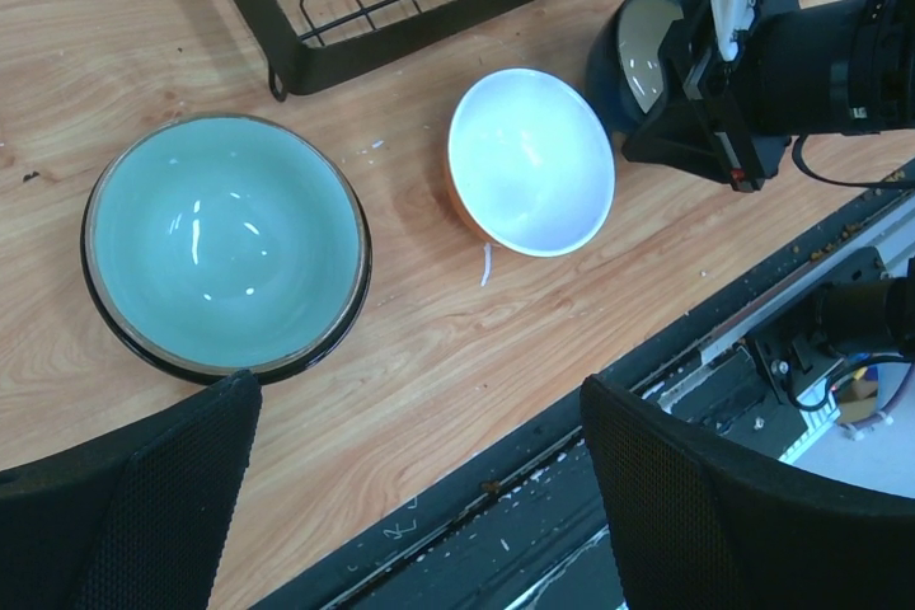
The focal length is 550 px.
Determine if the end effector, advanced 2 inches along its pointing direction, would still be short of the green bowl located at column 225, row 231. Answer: yep
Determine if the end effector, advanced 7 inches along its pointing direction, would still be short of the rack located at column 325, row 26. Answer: yep
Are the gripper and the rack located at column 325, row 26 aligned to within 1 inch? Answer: nope
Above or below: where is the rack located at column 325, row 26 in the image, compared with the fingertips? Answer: above
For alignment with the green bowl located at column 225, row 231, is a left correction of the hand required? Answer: yep
